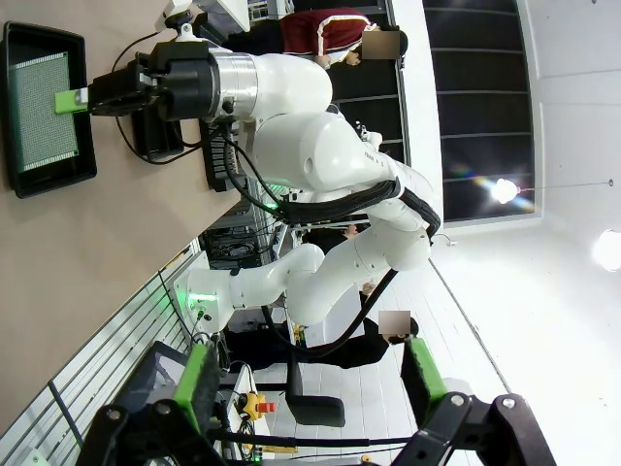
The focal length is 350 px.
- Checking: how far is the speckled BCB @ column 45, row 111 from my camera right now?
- 0.28 metres.
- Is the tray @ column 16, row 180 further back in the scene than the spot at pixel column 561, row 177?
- No.
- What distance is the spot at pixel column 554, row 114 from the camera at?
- 3.95 metres.
